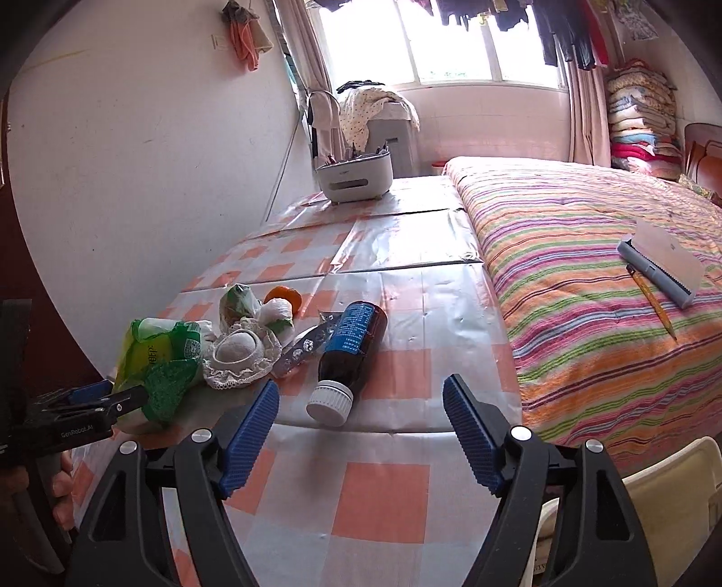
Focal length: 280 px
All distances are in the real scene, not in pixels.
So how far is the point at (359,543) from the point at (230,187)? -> ~105.7 cm
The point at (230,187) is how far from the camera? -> ~86.7 cm
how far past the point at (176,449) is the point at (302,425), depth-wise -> ~14.1 cm
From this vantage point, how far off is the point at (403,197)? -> ~68.1 cm
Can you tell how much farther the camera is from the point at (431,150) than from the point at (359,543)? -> ~206.9 cm
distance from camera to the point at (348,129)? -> ~167.0 cm
